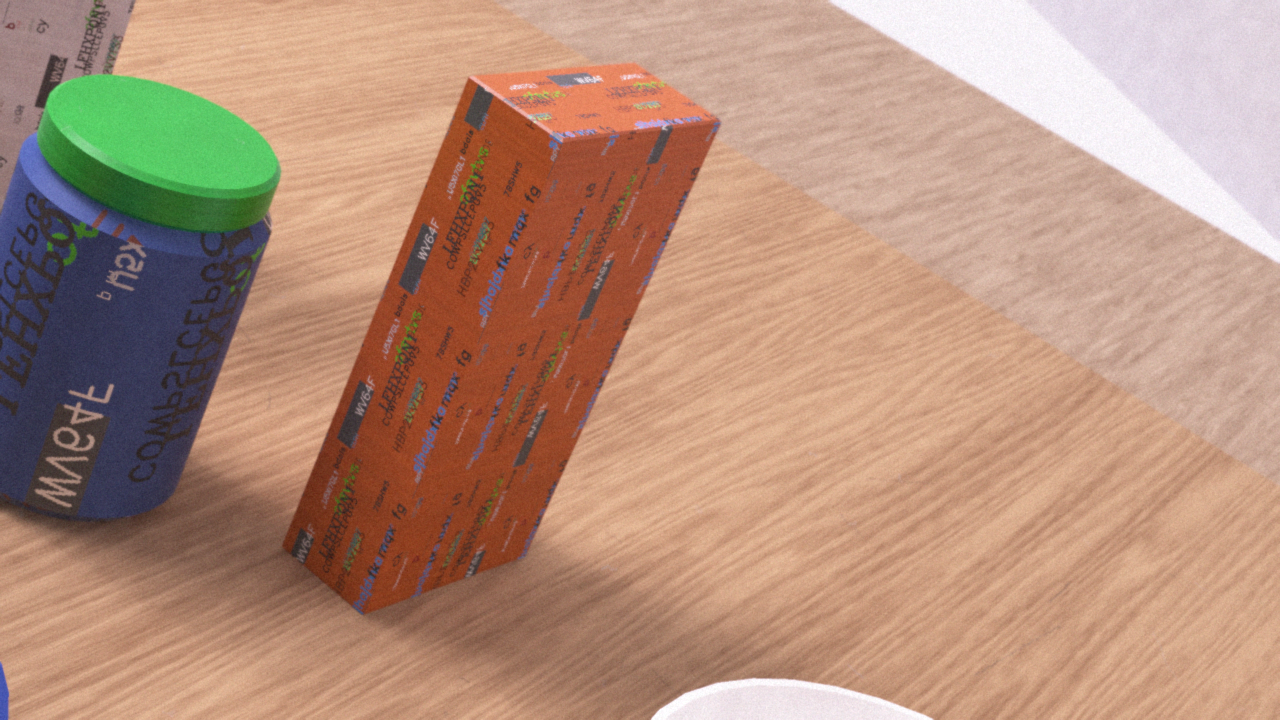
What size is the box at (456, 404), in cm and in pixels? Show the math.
True span ≈ 18.8 cm
Edges: (362, 614), (610, 65)
Apparent span = sqrt((610 - 362)^2 + (614 - 65)^2) = 602 px
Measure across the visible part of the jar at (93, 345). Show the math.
True span ≈ 13.6 cm
Edges: (38, 512), (179, 89)
Apparent span = sqrt((179 - 38)^2 + (512 - 89)^2) = 446 px
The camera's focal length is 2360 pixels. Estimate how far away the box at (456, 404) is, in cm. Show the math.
Depth = focal length * true span / apparent span = 2360 * 18.8 / 602 = 73.7 cm
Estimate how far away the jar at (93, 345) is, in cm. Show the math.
Depth = focal length * true span / apparent span = 2360 * 13.6 / 446 = 72.0 cm
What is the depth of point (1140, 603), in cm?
97.3
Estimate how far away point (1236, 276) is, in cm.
463.9
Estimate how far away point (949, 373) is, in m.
1.10
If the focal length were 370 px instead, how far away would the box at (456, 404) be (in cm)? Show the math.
Depth = focal length * true span / apparent span = 370 * 18.8 / 602 = 11.6 cm
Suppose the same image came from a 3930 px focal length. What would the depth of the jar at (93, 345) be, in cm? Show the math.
Depth = focal length * true span / apparent span = 3930 * 13.6 / 446 = 119.8 cm
